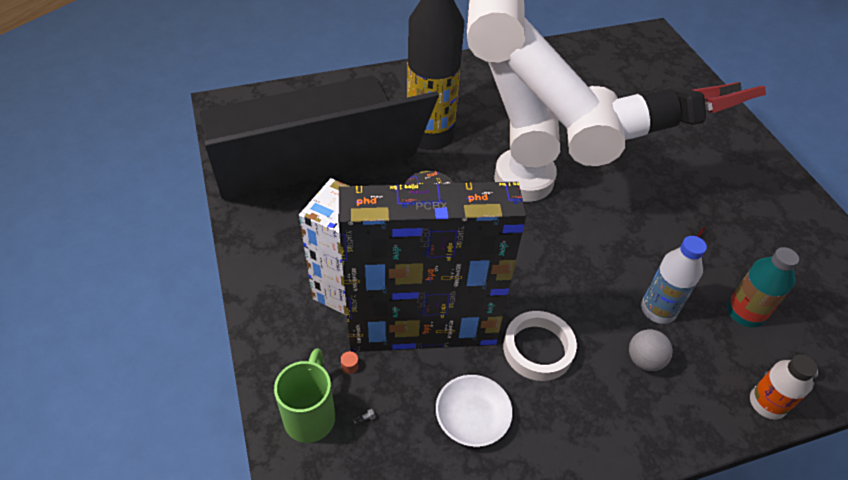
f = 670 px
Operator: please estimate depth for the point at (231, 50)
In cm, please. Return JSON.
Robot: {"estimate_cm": 244.4}
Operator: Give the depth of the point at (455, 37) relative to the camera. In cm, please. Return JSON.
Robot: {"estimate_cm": 103.6}
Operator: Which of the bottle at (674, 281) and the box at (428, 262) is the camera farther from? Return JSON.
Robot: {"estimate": "bottle"}
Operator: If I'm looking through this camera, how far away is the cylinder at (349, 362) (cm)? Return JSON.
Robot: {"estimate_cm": 90.5}
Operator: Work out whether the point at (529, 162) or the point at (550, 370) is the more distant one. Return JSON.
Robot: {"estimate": "point at (529, 162)"}
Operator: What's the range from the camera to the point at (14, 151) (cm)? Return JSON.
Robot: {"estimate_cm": 207.7}
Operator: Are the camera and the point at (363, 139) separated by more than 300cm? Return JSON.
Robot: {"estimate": false}
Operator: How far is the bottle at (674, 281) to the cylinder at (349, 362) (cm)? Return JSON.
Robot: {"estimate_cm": 45.5}
